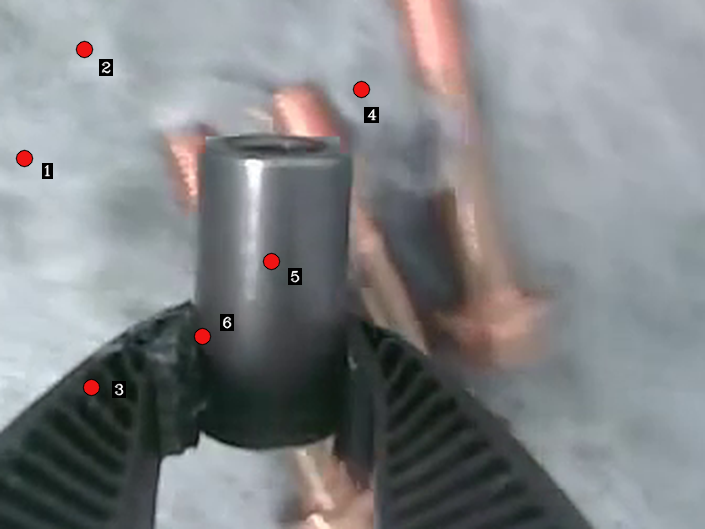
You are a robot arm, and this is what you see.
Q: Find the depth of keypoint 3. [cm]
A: 11.1
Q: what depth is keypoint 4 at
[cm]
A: 16.5
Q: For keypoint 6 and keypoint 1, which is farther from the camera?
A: keypoint 1
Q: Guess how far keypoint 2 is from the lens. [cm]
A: 16.2
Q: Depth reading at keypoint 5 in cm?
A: 11.7
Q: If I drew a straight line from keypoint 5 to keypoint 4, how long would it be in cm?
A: 5.8
